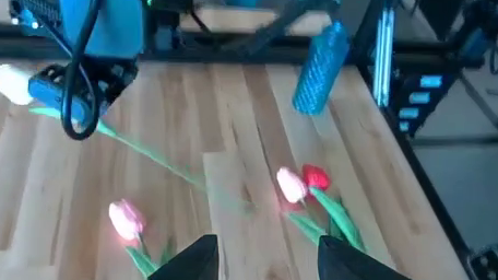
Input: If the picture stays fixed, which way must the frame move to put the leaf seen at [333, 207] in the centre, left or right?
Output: right
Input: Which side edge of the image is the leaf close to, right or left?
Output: right
